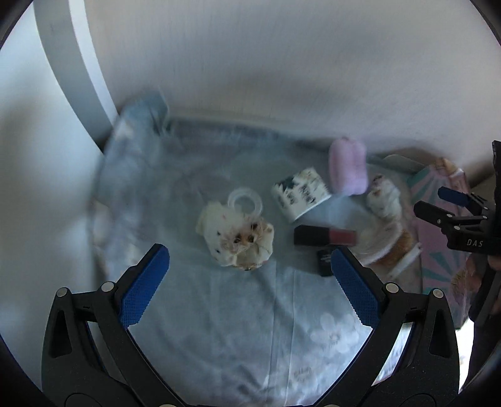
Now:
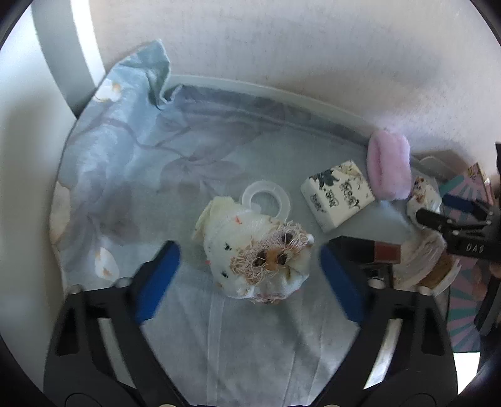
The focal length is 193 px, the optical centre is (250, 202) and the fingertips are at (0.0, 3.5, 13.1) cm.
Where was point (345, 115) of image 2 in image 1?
[306, 131]
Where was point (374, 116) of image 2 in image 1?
[331, 129]
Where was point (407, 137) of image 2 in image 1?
[365, 142]
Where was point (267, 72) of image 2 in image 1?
[241, 105]
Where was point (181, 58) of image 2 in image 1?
[175, 98]
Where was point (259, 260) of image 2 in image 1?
[236, 239]
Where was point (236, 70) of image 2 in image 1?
[218, 105]
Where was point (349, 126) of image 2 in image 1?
[310, 140]
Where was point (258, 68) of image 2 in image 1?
[234, 103]
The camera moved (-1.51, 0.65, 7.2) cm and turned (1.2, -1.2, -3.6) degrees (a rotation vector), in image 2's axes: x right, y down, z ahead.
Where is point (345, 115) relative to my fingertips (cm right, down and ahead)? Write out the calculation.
Match in image 1: (306, 131)
Lens distortion: too large to triangulate
Depth by eye ~ 17.8 cm
Right of the camera ~ 10.5 cm
Down from the camera ~ -9.5 cm
From the fingertips = (right, down, depth) - fingertips = (10.5, -9.5, 17.8) - (0.0, 3.5, 13.1) = (10.5, -13.0, 4.7) cm
Is that point where the fingertips would close? no
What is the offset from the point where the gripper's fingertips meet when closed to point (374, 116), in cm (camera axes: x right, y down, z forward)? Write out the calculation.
Match in image 1: (331, 129)
Lens distortion: too large to triangulate
Depth by eye ~ 16.6 cm
Right of the camera ~ 13.8 cm
Down from the camera ~ -9.5 cm
From the fingertips = (right, down, depth) - fingertips = (13.8, -9.5, 16.6) - (0.0, 3.5, 13.1) = (13.8, -13.0, 3.5) cm
Is that point where the fingertips would close? no
